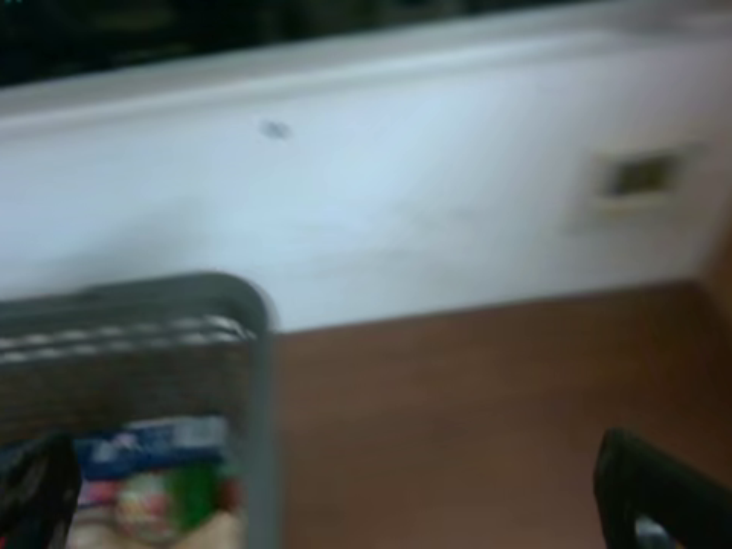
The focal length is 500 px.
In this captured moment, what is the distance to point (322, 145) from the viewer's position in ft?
1.70

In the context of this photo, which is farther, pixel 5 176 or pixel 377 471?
pixel 377 471

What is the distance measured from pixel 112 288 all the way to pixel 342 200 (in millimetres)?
264

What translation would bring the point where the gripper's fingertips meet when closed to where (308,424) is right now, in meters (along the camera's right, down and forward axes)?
(-0.069, 0.159, 0.539)

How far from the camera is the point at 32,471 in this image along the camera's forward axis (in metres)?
0.07

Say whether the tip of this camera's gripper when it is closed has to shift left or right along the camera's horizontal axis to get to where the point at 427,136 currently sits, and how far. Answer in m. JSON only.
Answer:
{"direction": "right", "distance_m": 0.069}

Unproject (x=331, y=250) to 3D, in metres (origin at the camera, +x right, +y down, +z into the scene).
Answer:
(-0.044, -0.030, 0.629)

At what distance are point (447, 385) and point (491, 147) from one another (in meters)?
0.31

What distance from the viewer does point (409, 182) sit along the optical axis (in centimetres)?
56.7

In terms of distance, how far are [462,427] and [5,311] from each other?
1.678 ft

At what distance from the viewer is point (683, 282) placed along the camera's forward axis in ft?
2.49

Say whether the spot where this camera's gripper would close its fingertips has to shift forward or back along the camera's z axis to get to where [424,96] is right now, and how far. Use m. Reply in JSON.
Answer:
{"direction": "forward", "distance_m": 0.399}

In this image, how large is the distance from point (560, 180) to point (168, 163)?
1.458 feet

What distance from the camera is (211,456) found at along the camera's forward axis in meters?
0.52

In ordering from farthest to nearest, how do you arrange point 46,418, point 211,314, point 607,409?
point 607,409 > point 46,418 > point 211,314

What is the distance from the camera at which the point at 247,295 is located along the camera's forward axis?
423mm

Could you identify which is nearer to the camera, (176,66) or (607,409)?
(176,66)

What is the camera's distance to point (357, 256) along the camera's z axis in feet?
2.11

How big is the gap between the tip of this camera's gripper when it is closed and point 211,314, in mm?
376

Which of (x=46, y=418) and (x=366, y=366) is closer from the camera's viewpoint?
(x=46, y=418)

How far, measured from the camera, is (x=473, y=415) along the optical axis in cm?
63.3

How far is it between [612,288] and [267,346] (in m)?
0.58

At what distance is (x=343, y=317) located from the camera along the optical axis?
2.402 feet

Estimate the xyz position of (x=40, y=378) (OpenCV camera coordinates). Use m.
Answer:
(-0.332, 0.107, 0.485)

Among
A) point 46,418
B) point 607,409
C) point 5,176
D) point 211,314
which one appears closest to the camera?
point 211,314

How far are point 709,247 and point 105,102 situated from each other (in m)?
0.78

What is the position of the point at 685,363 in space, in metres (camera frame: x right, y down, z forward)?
(0.420, 0.118, 0.669)
